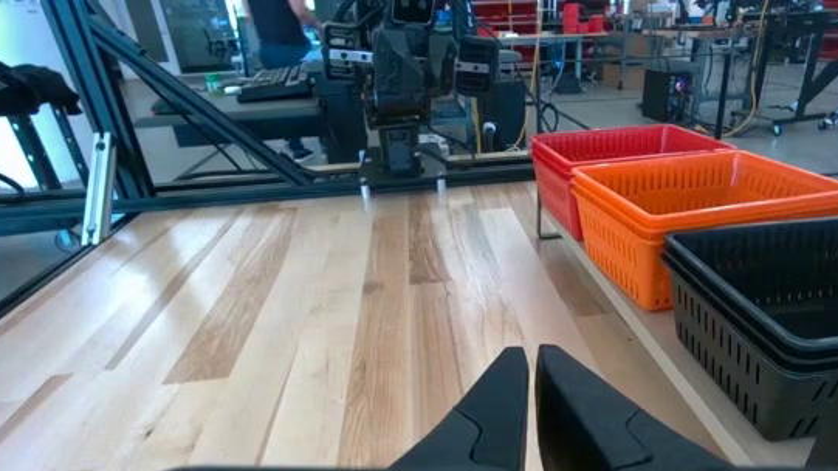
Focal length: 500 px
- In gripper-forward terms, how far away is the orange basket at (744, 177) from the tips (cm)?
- ~34.1 centimetres
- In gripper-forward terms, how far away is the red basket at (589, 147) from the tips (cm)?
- ~42.1 centimetres
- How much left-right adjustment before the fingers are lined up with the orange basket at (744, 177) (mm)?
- 216 millimetres to the right
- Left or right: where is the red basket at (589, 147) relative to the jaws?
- right
